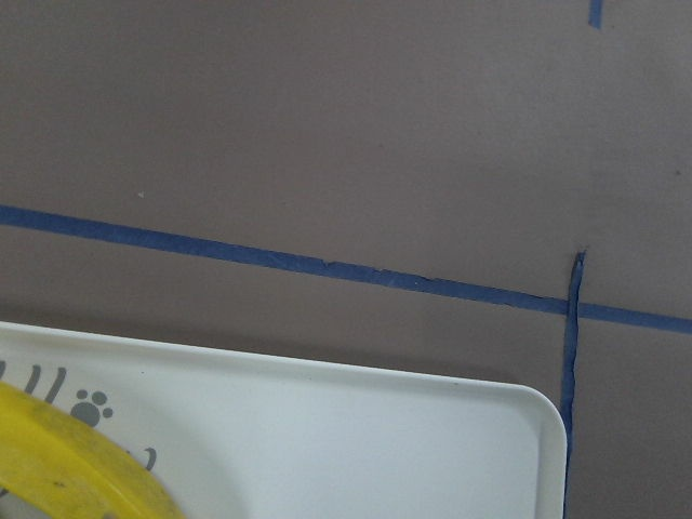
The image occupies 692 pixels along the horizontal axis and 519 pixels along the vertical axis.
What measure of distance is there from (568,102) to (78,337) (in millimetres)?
339

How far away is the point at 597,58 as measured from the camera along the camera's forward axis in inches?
14.13

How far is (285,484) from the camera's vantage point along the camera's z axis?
0.274 metres

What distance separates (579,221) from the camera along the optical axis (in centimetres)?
33.9

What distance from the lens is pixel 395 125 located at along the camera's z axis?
31.8 centimetres

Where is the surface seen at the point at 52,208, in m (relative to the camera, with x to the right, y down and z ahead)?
(-0.157, -0.029, 0.269)

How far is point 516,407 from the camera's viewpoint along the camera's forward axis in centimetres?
30.7

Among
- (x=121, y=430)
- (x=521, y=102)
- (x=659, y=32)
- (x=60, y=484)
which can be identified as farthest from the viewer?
(x=659, y=32)

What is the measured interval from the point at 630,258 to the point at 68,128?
0.361 m

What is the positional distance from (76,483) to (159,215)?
0.453ft

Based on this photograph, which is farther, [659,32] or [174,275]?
[659,32]

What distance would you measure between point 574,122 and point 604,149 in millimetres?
29

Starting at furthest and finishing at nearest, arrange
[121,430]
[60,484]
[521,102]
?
[521,102], [121,430], [60,484]

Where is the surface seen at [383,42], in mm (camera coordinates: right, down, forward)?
(24, -141, 324)

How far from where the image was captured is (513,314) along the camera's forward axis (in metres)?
0.319

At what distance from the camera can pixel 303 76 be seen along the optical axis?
0.309 meters

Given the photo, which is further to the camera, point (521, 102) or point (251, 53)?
point (521, 102)

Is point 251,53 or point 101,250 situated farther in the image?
point 251,53

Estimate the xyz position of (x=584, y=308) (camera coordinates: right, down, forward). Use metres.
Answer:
(0.157, 0.031, 0.331)

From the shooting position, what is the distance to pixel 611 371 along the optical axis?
0.330m

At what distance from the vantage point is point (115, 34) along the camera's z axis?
28.7 cm

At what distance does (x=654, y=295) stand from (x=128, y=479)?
34.2cm

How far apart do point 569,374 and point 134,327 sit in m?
0.265
